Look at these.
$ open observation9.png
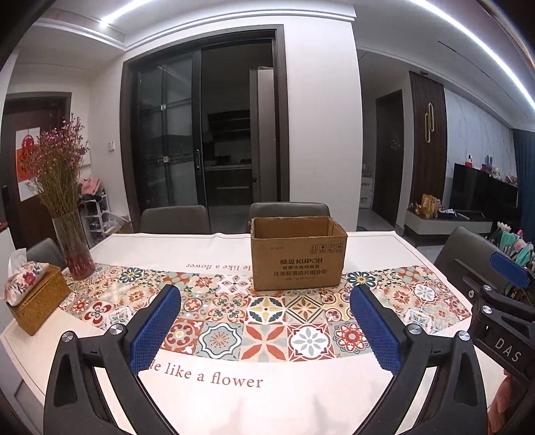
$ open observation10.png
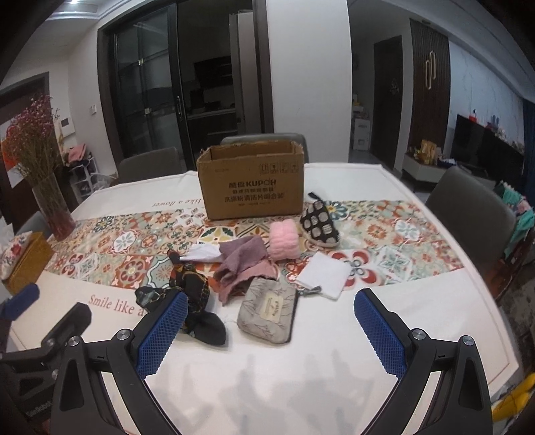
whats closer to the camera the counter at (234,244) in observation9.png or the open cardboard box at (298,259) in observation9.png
open cardboard box
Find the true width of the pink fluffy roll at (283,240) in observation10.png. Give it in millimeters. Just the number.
54
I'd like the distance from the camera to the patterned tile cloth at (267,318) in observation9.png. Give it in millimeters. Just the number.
434
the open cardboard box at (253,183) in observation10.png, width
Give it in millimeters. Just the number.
230
